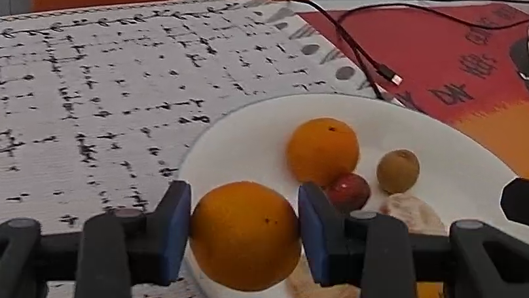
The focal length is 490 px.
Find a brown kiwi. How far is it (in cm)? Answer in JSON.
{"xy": [398, 171], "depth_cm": 27.7}
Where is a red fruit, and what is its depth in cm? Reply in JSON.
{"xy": [347, 190], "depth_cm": 25.4}
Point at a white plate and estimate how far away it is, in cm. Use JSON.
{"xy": [456, 158], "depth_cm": 28.7}
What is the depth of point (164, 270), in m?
0.093
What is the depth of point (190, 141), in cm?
31.0
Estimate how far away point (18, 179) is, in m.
0.250
